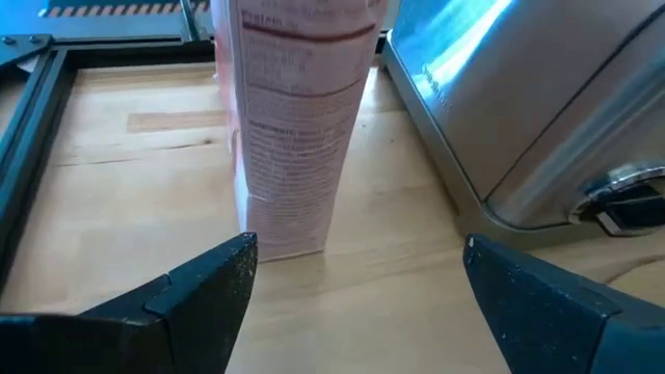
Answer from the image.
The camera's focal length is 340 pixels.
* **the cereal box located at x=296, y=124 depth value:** 0.120 m.
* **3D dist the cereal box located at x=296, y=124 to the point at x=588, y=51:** 0.137 m.
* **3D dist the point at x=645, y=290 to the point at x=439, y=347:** 0.162 m.
